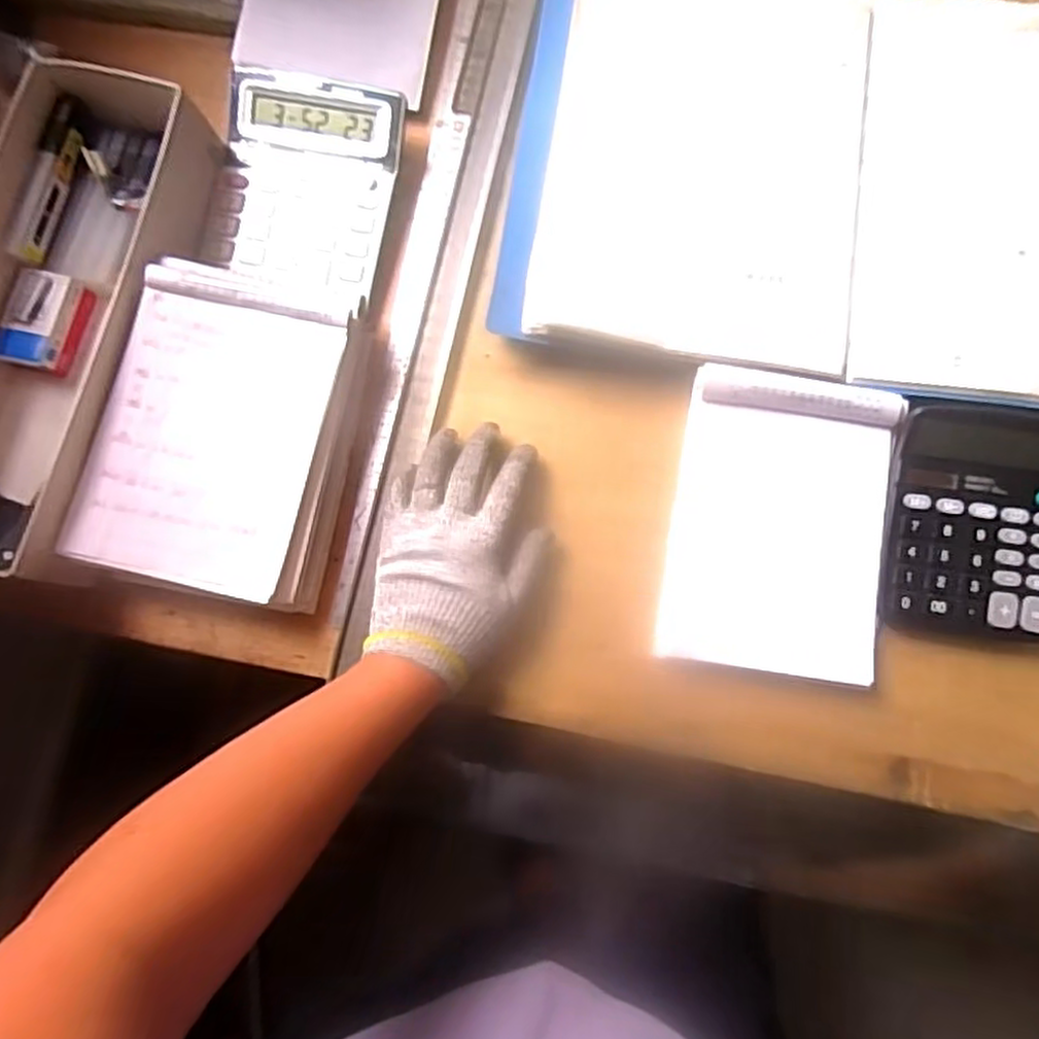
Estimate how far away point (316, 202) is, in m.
0.526
